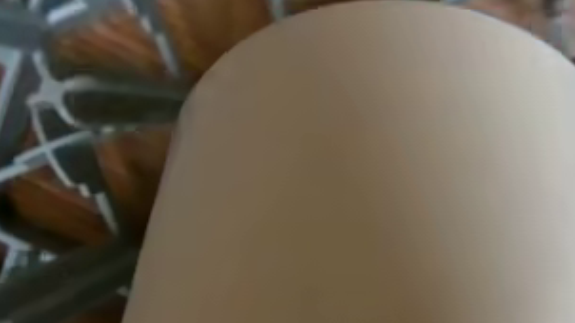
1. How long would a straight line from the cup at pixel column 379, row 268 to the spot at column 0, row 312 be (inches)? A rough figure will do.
4 in
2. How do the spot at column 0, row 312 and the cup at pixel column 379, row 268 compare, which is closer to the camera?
the cup at pixel column 379, row 268
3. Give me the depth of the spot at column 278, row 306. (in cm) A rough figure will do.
6 cm
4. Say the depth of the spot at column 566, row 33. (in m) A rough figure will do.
0.19 m
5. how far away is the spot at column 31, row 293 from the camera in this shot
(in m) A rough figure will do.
0.15 m
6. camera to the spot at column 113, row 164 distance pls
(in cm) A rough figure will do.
22 cm
